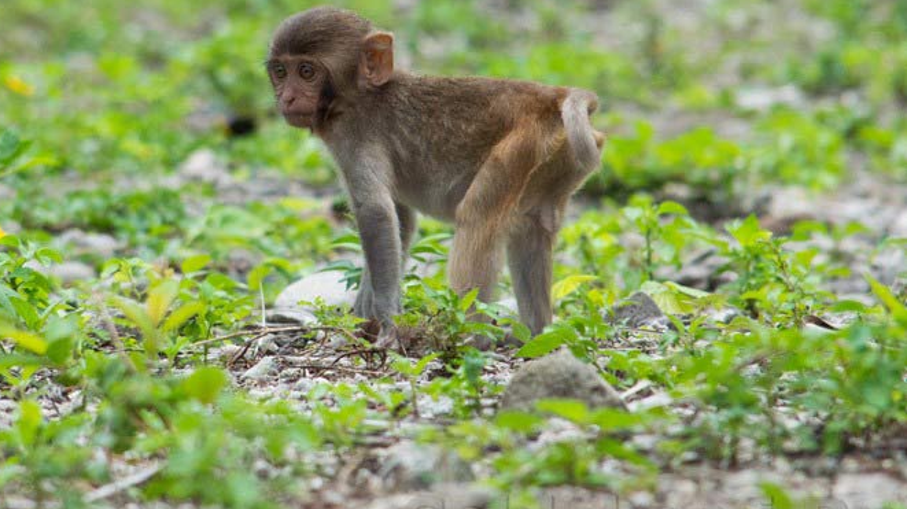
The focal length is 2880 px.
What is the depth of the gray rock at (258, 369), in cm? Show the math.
Endpoints: (243, 380), (276, 358)
Actual size ≈ 14.7 cm
Apparent size = sqrt((276 - 243)^2 + (380 - 358)^2) = 40 px
Depth = focal length * actual size / apparent size = 2880 * 14.7 / 40 = 1058.4 cm
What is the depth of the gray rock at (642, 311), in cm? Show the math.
Endpoints: (610, 320), (668, 316)
Actual size ≈ 24.6 cm
Apparent size = sqrt((668 - 610)^2 + (320 - 316)^2) = 58 px
Depth = focal length * actual size / apparent size = 2880 * 24.6 / 58 = 1221.5 cm
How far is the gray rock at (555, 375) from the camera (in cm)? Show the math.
Endpoints: (500, 404), (624, 401)
Actual size ≈ 38.6 cm
Apparent size = sqrt((624 - 500)^2 + (404 - 401)^2) = 124 px
Depth = focal length * actual size / apparent size = 2880 * 38.6 / 124 = 896.5 cm
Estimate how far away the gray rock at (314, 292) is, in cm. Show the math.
Endpoints: (277, 295), (356, 293)
Actual size ≈ 35.2 cm
Apparent size = sqrt((356 - 277)^2 + (295 - 293)^2) = 79 px
Depth = focal length * actual size / apparent size = 2880 * 35.2 / 79 = 1283.2 cm
